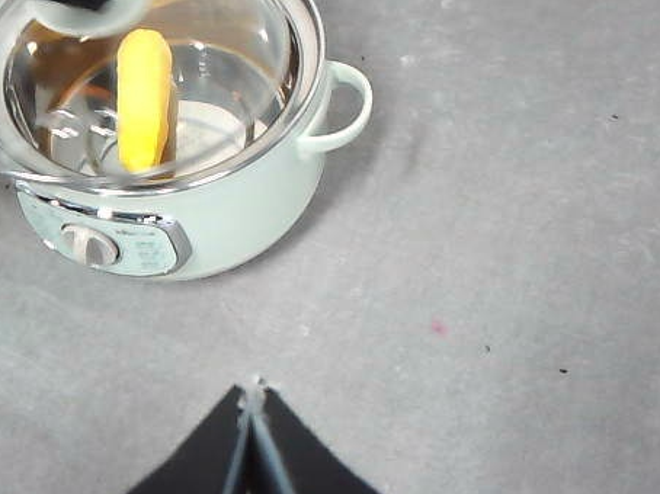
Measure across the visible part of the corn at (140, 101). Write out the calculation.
True size ≈ 3.9 cm
Endpoints: (117, 101), (170, 101)
Size in pixels = 170 − 117 = 53 px
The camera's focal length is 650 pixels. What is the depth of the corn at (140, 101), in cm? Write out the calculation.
Distance from the camera = focal length × true size ÷ size in pixels = 650 × 3.9 ÷ 53 = 47.8 cm
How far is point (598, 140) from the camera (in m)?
0.55
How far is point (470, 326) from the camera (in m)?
0.48
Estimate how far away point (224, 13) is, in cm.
48.5
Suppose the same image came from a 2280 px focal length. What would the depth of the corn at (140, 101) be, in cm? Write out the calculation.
Distance from the camera = focal length × true size ÷ size in pixels = 2280 × 3.9 ÷ 53 = 167.8 cm
